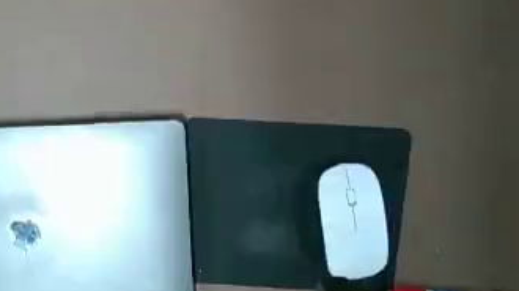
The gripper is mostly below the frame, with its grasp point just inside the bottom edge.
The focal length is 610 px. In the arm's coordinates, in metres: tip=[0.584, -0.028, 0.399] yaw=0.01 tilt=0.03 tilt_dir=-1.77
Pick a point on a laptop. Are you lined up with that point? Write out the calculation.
Laptop: at (30, 228)
Spot straight below the gripper: (173, 70)
Error right in the picture ~ -0.133 m
Error up in the picture ~ -0.149 m
Picture right, in the arm's axes = (cos(yaw), sin(yaw)) = (cos(0.01), sin(0.01)) = (1.000, 0.010)
Picture up, in the arm's axes = (-sin(yaw), cos(yaw)) = (-0.010, 1.000)
Move = error right * picture right + error up * picture up = -0.133 * (1.000, 0.010) + (-0.149) * (-0.010, 1.000) = (-0.132, -0.150) m
New position = tip + move = (0.584, -0.028) + (-0.132, -0.150) = (0.452, -0.178) m
Distance to move = sqrt((-0.132)**2 + (-0.150)**2) = 0.200 m
Lined up (within 0.02 m)? 0.200 >= 0.02, so no
